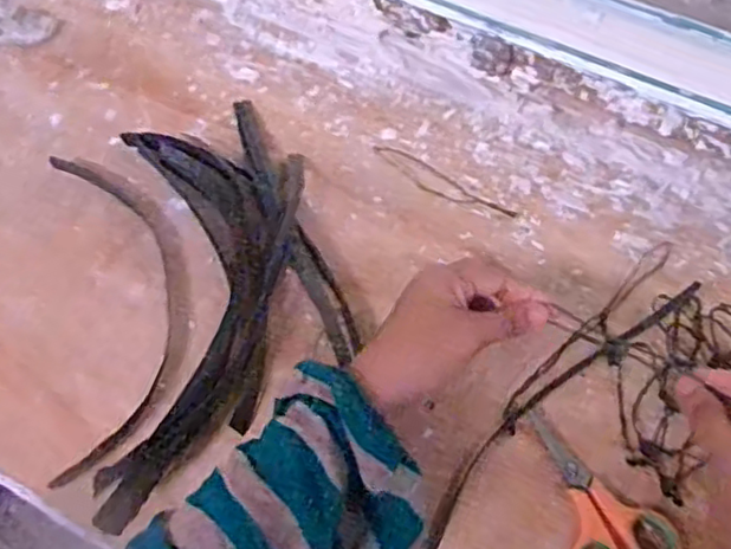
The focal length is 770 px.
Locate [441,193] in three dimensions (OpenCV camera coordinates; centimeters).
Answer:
(5.9, -6.3, 60.4)

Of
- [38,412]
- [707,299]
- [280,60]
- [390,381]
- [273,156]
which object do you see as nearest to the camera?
[390,381]

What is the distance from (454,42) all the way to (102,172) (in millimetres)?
321

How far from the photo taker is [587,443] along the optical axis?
0.489 m

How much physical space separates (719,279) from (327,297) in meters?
0.286

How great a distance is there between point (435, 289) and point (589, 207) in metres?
0.211

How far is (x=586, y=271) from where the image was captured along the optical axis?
56.6 cm

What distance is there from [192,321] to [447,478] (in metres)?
0.199

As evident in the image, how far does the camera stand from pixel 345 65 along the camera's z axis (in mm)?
675

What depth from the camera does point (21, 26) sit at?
687mm

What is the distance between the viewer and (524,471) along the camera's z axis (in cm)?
47.8

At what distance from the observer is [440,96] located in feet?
2.162

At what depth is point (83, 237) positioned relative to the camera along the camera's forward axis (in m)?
0.565

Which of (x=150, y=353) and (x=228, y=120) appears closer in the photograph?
(x=150, y=353)

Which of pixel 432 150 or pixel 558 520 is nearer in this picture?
pixel 558 520

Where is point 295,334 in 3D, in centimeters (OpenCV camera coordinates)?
(-4.8, 4.0, 52.4)

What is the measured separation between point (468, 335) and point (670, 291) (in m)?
0.199

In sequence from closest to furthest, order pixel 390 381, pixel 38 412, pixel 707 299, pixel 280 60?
pixel 390 381 < pixel 38 412 < pixel 707 299 < pixel 280 60

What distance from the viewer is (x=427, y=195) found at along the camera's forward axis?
0.602 metres

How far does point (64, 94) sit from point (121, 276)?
7.65 inches

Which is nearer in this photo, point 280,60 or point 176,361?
point 176,361

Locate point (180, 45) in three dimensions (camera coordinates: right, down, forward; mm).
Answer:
(-165, -203, 689)

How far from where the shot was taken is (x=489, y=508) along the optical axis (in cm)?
46.5
